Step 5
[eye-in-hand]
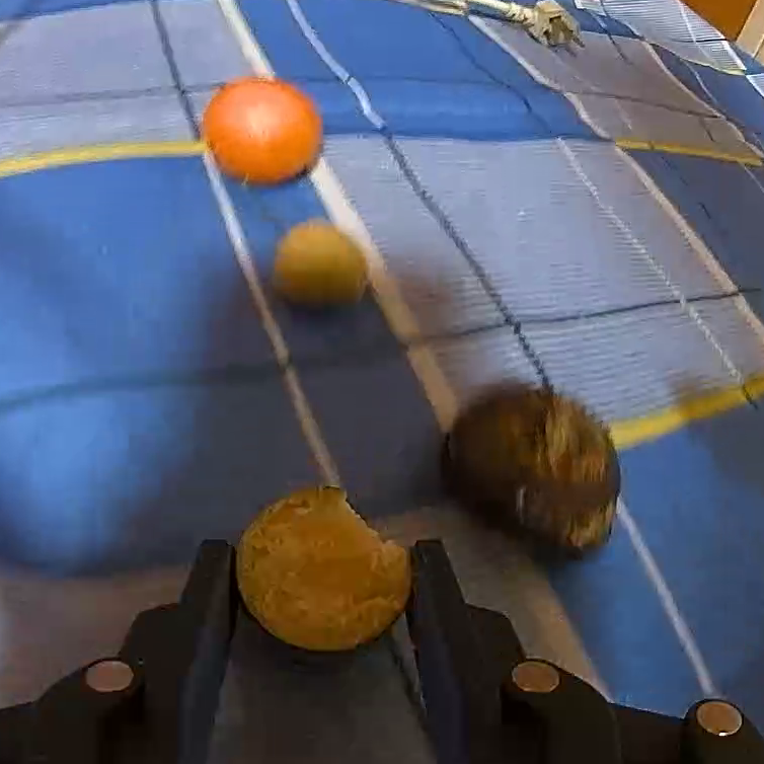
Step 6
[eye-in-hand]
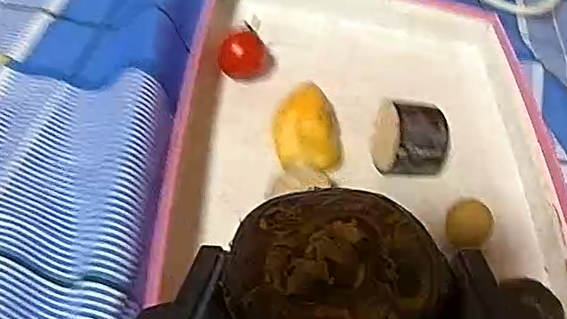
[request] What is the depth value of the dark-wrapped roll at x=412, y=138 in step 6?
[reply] 0.251 meters
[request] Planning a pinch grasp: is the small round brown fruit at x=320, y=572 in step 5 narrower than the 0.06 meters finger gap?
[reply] yes
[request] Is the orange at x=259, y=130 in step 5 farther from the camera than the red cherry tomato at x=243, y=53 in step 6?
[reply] no
